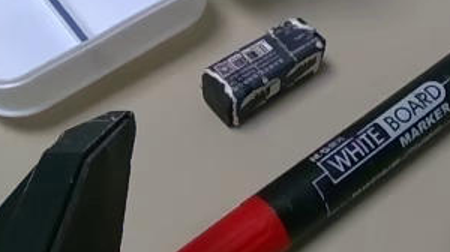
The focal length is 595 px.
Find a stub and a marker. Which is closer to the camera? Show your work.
Stub: at (264, 71), depth ≈ 19.2 cm
Marker: at (330, 173), depth ≈ 16.9 cm
Compare the depths: 16.9 < 19.2
Answer: marker
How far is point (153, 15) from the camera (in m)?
0.20
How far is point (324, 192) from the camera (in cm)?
16.7
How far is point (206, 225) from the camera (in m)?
0.17
